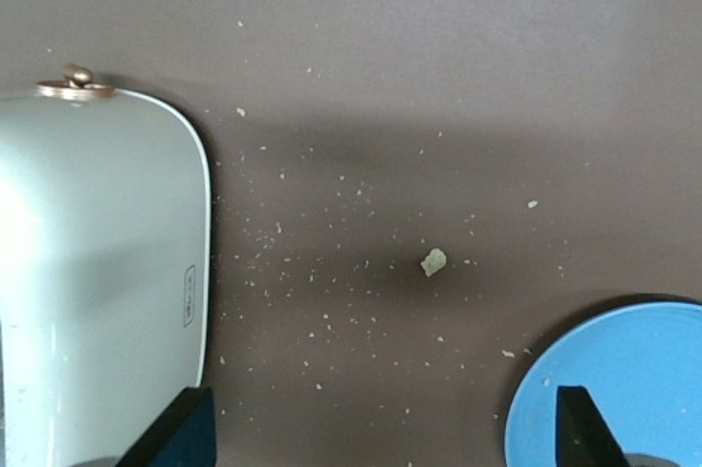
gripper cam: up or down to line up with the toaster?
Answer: Up.
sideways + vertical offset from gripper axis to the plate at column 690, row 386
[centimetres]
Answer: 19.3 cm right; 10.0 cm down.
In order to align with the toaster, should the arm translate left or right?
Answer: Left.
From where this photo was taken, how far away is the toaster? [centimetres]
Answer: 24.5 cm.
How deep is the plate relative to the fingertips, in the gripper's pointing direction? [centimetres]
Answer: 22.5 cm.
